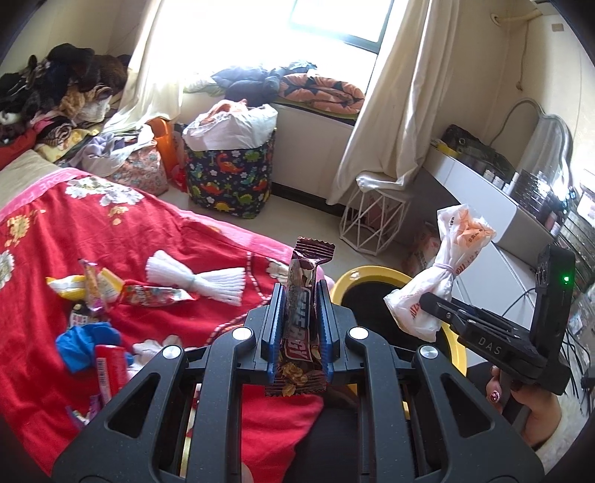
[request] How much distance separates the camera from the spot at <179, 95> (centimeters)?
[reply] 122.3cm
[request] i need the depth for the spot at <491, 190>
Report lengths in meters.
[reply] 0.551m
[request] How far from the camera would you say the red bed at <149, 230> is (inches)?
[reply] 12.7in
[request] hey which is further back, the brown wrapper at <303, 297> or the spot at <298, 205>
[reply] the spot at <298, 205>
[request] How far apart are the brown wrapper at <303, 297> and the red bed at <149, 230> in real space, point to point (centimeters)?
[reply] 33.1cm
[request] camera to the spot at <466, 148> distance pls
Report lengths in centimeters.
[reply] 95.5cm
